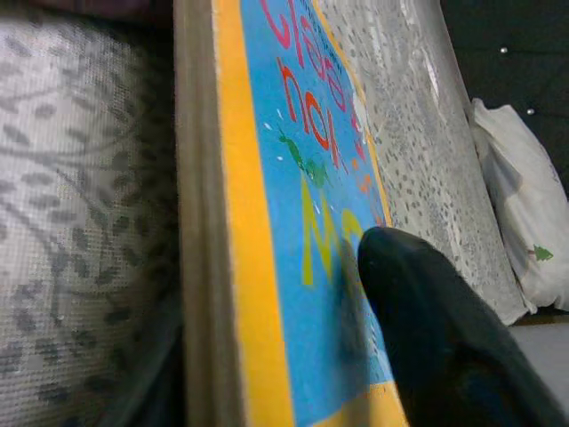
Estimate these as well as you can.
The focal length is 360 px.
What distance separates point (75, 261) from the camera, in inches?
3.2 inches.
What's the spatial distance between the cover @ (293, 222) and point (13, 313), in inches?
2.3 inches.
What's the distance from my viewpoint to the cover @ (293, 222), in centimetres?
8.0 centimetres.
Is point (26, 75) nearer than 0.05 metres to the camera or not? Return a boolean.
False
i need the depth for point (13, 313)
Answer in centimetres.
7.0 centimetres.
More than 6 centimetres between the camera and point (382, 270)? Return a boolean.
True
